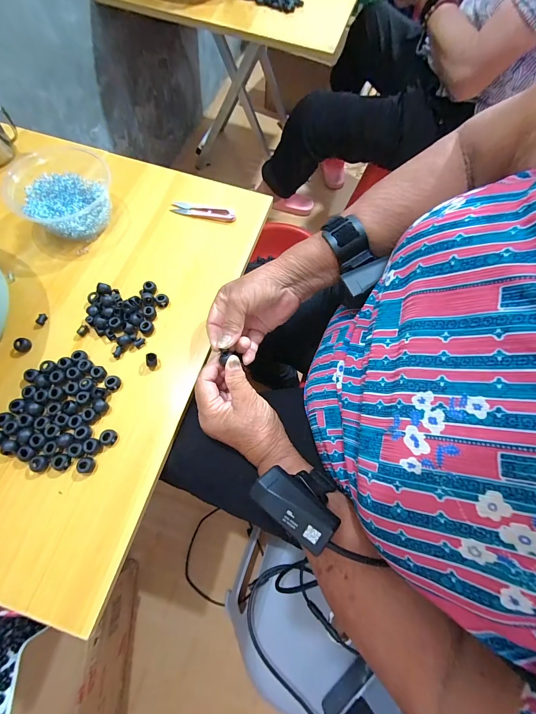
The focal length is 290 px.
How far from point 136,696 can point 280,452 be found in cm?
80.9

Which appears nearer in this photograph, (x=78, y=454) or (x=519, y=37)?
(x=78, y=454)

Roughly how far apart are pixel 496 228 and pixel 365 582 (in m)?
0.26

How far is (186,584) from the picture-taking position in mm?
691

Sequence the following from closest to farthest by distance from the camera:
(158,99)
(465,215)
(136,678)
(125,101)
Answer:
1. (465,215)
2. (136,678)
3. (125,101)
4. (158,99)

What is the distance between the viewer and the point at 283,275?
1.024 ft

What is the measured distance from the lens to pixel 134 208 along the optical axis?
1.508ft

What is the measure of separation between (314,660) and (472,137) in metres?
0.68

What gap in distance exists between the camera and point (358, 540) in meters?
0.23

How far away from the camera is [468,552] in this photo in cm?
14.6

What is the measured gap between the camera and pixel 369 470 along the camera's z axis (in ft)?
0.66

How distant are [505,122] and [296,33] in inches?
34.41

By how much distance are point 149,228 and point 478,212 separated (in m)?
0.42

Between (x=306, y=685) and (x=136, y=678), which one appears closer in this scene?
(x=306, y=685)

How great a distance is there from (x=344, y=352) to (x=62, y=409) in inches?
12.59

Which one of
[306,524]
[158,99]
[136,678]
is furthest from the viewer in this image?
[158,99]

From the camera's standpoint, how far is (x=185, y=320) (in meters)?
0.40

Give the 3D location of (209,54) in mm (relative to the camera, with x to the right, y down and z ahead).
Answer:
(-241, -1234, 1210)

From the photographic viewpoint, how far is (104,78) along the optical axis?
31.51 inches

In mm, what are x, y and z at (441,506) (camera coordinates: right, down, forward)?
(94, 82, 157)

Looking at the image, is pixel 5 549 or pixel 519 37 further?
pixel 519 37

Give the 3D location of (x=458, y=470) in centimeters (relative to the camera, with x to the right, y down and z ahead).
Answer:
(10.1, 6.1, 15.5)

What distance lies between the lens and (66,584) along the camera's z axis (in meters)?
0.27
